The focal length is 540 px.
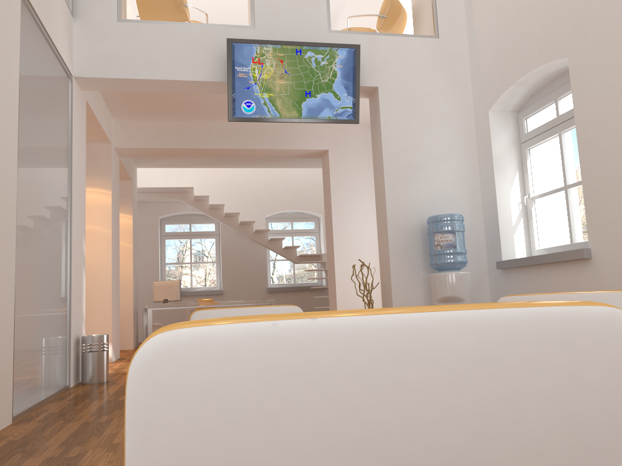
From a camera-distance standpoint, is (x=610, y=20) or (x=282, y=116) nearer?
(x=610, y=20)

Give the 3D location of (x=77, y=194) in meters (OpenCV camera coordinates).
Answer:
(-2.33, -0.39, 5.38)

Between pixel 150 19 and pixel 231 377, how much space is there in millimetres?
5520

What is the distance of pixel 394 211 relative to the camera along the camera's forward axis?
578 cm

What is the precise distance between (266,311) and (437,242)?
208cm

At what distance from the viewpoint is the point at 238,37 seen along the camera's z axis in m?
5.70

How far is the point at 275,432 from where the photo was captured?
85 centimetres

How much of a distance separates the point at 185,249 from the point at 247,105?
8671mm

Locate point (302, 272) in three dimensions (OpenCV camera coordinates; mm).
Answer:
(-215, 1043, 14124)

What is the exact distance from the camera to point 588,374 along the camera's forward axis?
0.94 m

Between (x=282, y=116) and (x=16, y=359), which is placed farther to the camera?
(x=282, y=116)

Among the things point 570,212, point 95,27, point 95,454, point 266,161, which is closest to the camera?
point 95,454

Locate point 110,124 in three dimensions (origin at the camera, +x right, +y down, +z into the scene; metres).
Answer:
(-2.78, -1.51, 7.48)

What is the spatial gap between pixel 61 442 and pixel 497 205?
14.9 feet

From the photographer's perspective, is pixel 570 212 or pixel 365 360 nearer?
pixel 365 360

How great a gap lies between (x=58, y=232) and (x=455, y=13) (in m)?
4.89

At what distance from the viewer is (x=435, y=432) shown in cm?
89

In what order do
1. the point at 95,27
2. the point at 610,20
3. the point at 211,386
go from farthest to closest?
1. the point at 95,27
2. the point at 610,20
3. the point at 211,386

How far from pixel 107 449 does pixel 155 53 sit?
4.11 meters

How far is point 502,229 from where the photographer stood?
565 cm

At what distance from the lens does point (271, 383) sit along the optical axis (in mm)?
860

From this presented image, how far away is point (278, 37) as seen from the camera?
579 centimetres

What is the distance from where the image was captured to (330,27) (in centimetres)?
593
